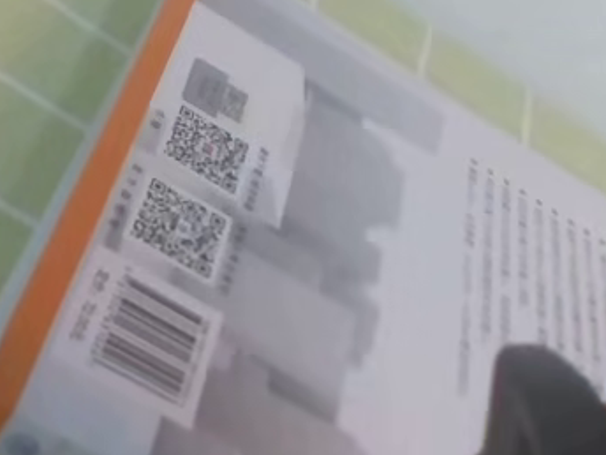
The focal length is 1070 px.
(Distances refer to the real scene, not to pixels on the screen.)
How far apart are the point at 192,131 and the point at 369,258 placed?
57 millimetres

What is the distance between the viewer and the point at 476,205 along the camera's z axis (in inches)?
13.02

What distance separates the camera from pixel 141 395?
0.21m

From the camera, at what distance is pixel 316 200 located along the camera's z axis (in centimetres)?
28.6

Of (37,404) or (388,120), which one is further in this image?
(388,120)

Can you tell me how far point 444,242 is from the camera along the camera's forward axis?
30.9cm

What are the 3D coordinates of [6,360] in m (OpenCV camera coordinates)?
(-0.057, 0.026, 0.201)

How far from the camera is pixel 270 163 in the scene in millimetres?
285

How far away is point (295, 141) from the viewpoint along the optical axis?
297 mm

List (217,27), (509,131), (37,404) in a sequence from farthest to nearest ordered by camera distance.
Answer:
(509,131)
(217,27)
(37,404)

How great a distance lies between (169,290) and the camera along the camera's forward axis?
236 mm

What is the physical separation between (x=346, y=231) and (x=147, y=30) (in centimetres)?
9.1

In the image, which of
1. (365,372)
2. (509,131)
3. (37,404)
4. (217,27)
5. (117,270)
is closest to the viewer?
(37,404)

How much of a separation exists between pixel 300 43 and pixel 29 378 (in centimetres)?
16.3

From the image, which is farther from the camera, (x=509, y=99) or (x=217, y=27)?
(x=509, y=99)

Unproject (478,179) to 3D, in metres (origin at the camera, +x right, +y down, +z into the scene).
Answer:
(0.054, -0.015, 0.341)

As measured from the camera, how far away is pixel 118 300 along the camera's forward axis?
0.738ft

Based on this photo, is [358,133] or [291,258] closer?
[291,258]

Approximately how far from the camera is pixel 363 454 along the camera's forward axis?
9.48 inches

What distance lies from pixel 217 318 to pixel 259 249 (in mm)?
29

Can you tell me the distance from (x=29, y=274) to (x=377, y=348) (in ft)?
0.28

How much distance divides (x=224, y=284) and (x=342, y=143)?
0.08 m

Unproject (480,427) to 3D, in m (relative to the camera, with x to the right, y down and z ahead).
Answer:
(0.043, 0.049, 0.269)
